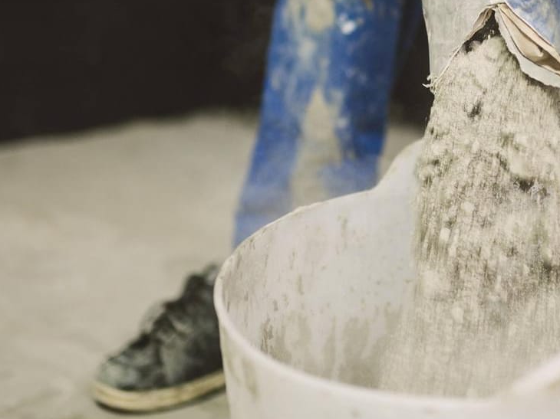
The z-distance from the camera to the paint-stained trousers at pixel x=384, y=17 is 150.4 cm.
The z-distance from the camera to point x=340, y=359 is 121.8 cm.
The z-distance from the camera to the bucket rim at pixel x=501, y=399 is 83.4 cm.
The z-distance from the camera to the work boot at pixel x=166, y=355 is 151.7 cm.
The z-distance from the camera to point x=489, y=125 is 104.3 cm.
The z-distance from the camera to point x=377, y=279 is 122.0 cm.
